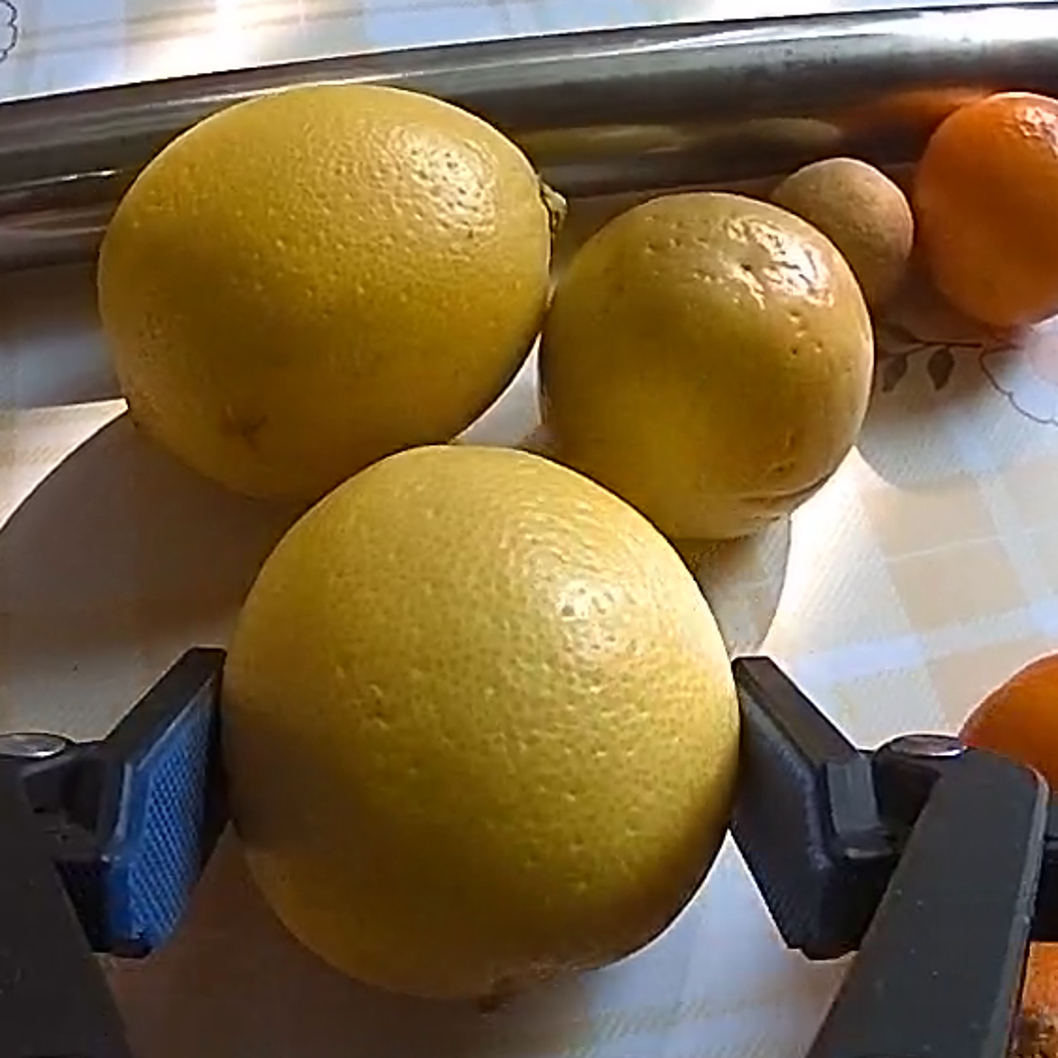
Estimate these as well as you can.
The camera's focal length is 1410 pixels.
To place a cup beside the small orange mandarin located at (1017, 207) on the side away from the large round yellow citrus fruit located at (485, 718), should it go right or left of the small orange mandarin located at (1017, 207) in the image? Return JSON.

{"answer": "right"}

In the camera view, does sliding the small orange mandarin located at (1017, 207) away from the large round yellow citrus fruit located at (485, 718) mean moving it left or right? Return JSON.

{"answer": "right"}

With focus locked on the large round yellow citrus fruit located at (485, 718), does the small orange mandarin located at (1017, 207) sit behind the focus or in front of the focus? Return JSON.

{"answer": "behind the focus"}

